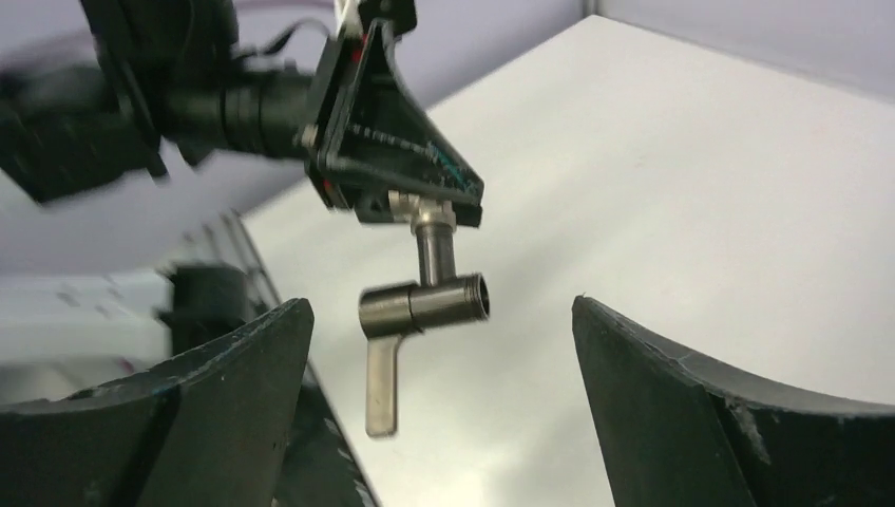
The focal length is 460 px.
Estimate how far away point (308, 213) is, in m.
0.636
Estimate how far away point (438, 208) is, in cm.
25.1
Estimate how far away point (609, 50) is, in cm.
72.6
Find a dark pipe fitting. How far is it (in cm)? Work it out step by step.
Pixel: (405, 308)
Endpoints: (358, 317), (487, 295)
Size in pixels = sqrt((487 - 358)^2 + (317 - 295)^2) = 131 px
Physical size: about 6.7 cm
Distance from the camera = focal length * physical size / size in pixels = 460 * 6.7 / 131 = 23.5 cm
